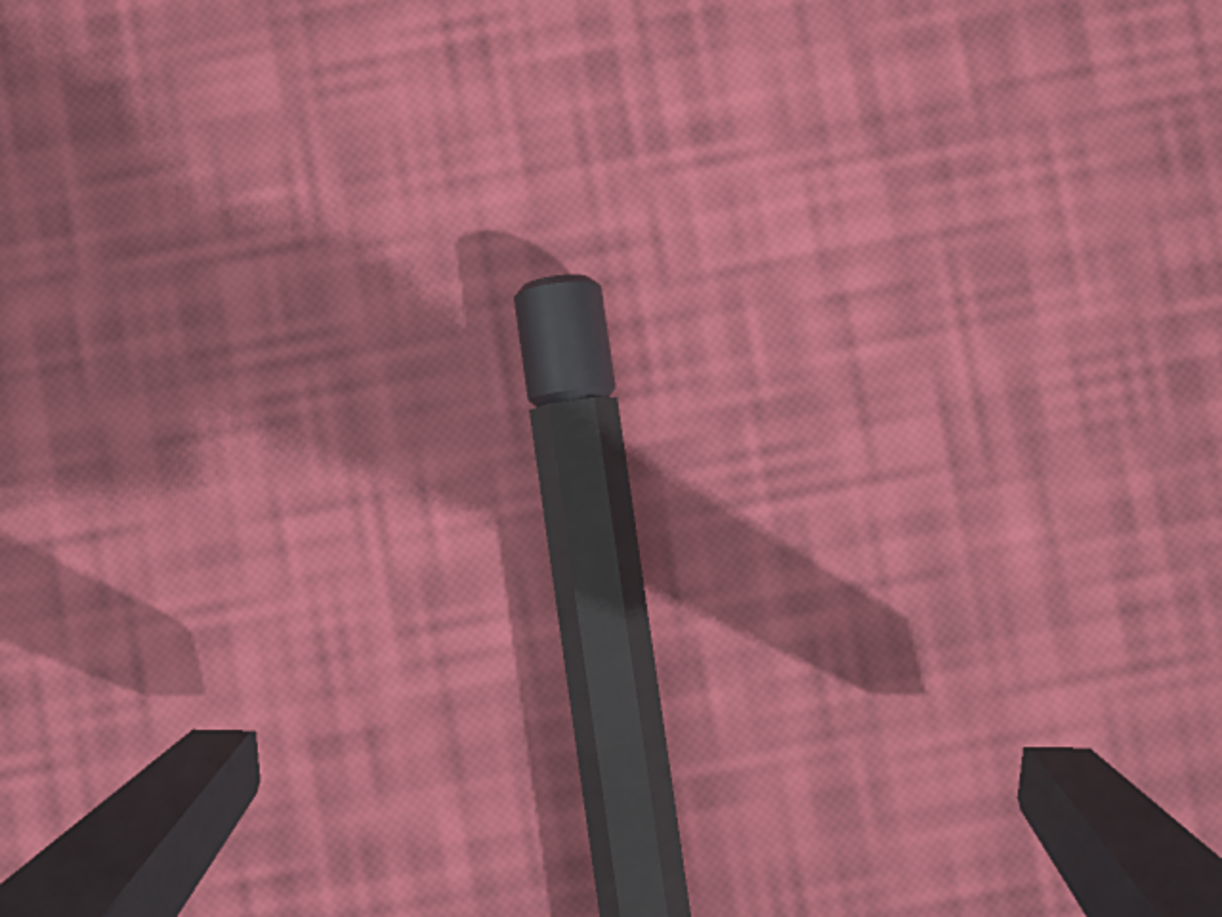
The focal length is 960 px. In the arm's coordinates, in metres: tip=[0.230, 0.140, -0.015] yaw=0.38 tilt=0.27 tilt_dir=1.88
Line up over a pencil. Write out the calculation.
Pencil: at (600, 598)
Where the gripper would land: (634, 759)
Gap right in the picture ≈ -0.003 m
Gap up in the picture ≈ 0.016 m
Picture right, in the arm's axes = (cos(yaw), sin(yaw)) = (cos(0.38), sin(0.38)) = (0.929, 0.371)
Picture up, in the arm's axes = (-sin(yaw), cos(yaw)) = (-0.371, 0.929)
Move = gap right × picture right + gap up × picture up = -0.003 × (0.929, 0.371) + 0.016 × (-0.371, 0.929) = (-0.009, 0.014) m
Target = tip + move = (0.230, 0.140) + (-0.009, 0.014) = (0.221, 0.154) m
Distance to move = √((-0.009)² + 0.014²) = 0.017 m
Lined up before the move (within 0.02 m)? 0.017 < 0.02, so yes
